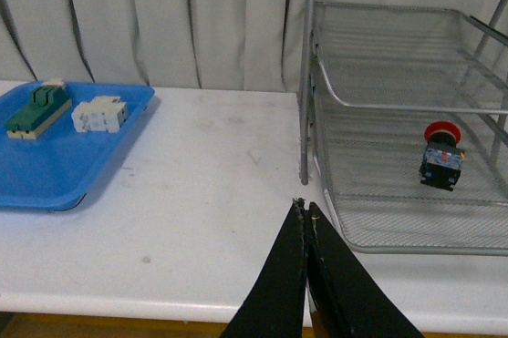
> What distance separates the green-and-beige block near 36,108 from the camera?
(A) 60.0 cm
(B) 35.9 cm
(A)
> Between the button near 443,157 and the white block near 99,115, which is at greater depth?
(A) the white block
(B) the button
(A)
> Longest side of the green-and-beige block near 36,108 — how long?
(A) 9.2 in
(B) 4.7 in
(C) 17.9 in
(B)
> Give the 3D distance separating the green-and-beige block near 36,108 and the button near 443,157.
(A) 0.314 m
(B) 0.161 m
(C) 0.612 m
(C)
